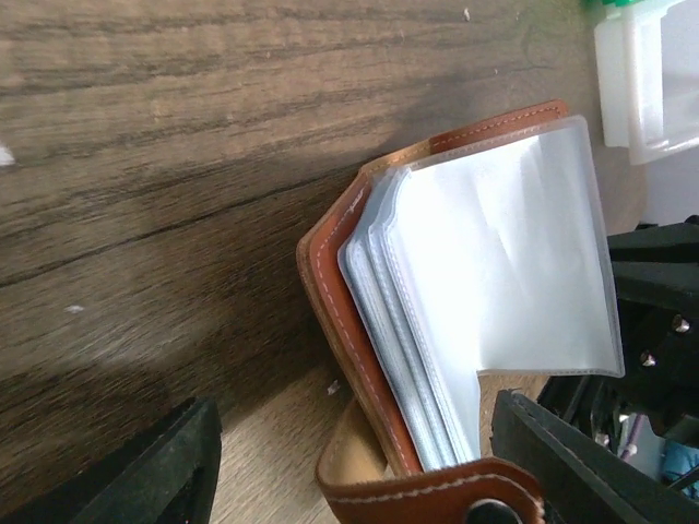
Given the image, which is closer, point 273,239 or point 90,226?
point 90,226

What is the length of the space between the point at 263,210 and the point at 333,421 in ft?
0.233

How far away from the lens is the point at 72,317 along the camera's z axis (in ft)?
0.273

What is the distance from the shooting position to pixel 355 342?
0.346 feet

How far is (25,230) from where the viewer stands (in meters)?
0.077

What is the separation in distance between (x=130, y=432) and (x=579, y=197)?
0.139m

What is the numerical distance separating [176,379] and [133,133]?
2.19 inches

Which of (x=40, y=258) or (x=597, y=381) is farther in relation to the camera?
(x=597, y=381)

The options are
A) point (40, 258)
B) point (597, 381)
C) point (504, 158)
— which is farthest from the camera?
point (597, 381)

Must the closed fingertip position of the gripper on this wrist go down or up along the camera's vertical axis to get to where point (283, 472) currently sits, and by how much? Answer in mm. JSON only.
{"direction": "down", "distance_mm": 25}

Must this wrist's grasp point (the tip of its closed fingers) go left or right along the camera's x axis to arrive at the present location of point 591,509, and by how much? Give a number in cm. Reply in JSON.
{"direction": "right", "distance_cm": 3.2}

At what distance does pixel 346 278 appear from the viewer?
0.102m

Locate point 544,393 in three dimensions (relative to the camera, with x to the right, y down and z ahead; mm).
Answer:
(132, 89, 294)

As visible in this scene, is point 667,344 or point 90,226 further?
point 667,344

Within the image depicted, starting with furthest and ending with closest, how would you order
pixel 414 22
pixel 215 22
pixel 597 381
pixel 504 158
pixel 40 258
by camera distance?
pixel 597 381 → pixel 414 22 → pixel 504 158 → pixel 215 22 → pixel 40 258

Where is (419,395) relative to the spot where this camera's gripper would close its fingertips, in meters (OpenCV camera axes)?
(0.016, -0.001, 0.015)

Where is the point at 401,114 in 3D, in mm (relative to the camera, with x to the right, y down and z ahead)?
(18, -57, 160)

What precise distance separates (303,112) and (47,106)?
0.064 m

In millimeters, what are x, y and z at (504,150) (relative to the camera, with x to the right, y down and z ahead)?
(46, -35, 130)

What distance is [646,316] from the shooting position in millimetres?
180

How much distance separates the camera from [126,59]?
0.089m

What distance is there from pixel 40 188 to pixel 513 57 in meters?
0.237

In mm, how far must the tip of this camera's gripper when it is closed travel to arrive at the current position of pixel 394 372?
17

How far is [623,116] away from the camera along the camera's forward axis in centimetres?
34.7

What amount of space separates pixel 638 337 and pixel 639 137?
236 mm

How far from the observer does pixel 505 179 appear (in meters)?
0.132

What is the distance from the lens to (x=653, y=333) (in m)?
0.173
